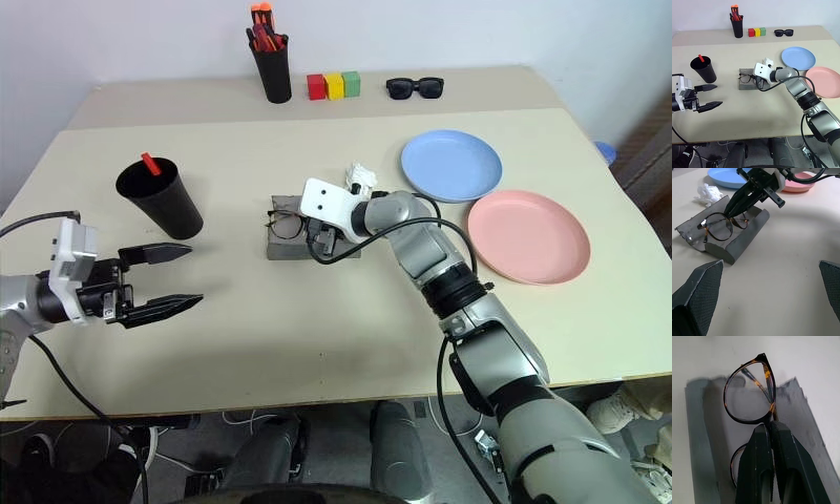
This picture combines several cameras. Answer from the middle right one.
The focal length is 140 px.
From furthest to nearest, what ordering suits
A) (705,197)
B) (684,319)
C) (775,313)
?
(705,197), (775,313), (684,319)

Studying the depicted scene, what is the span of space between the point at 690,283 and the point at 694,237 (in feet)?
0.684

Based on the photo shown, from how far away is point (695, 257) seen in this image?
0.233 metres

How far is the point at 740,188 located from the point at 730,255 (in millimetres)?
129

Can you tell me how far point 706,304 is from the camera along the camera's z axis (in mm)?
72

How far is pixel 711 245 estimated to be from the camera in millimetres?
224

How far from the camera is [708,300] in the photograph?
74 mm

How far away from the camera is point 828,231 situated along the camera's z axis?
1.049 ft

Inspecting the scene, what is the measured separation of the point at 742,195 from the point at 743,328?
216 mm

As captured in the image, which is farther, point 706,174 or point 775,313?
point 706,174

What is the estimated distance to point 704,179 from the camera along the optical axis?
48.9cm

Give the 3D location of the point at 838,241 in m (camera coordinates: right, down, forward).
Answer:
(0.181, -0.023, 0.296)

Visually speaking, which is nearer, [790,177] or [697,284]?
[697,284]

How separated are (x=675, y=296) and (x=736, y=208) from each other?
0.216 metres

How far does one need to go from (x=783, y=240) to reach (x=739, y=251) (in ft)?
0.324

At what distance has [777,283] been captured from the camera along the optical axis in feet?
0.689

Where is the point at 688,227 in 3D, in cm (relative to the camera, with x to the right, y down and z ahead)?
(-12.1, -4.4, 24.9)

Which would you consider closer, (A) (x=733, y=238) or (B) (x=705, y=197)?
(A) (x=733, y=238)

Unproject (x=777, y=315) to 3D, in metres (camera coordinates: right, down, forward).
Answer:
(0.027, 0.081, 0.175)

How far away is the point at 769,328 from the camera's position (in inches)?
6.43

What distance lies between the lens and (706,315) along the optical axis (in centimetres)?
7.0

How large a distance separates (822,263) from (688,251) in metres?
0.220

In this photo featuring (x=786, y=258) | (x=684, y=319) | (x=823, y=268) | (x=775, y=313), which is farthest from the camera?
(x=786, y=258)
